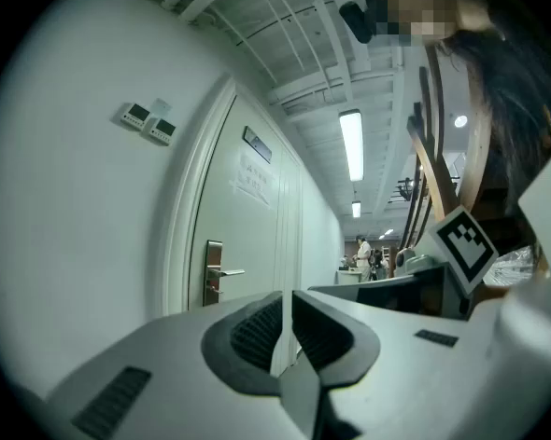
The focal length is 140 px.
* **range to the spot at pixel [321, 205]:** 2.2 m
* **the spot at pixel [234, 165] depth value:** 0.7 m
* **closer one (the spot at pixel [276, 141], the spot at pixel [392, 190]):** the spot at pixel [276, 141]
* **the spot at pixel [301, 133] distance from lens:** 1.6 m
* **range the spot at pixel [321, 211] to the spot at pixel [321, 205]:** 0.1 m
